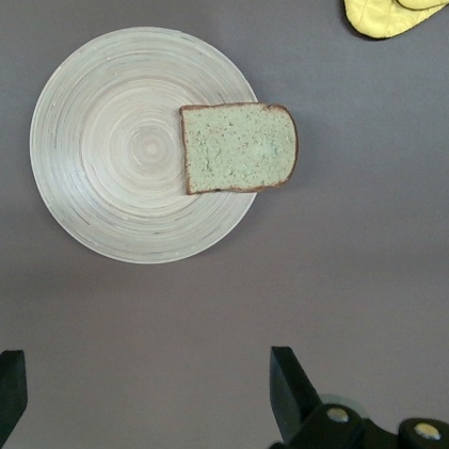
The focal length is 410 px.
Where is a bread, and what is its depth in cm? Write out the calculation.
Pixel: (240, 144)
Opposite edges: (185, 150), (297, 144)
Apparent size = sqrt((297 - 185)**2 + (150 - 144)**2) = 112 px
Actual size ~ 13.9 cm
Distance from the camera = focal length * actual size / apparent size = 410 * 13.9 / 112 = 50.9 cm
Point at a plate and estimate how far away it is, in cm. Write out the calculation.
Pixel: (107, 153)
Opposite edges: (141, 262), (143, 28)
Apparent size = sqrt((143 - 141)**2 + (262 - 28)**2) = 234 px
Actual size ~ 30.4 cm
Distance from the camera = focal length * actual size / apparent size = 410 * 30.4 / 234 = 53.3 cm
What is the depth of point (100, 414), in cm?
62.4
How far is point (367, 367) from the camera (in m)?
0.612
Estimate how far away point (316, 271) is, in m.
0.589
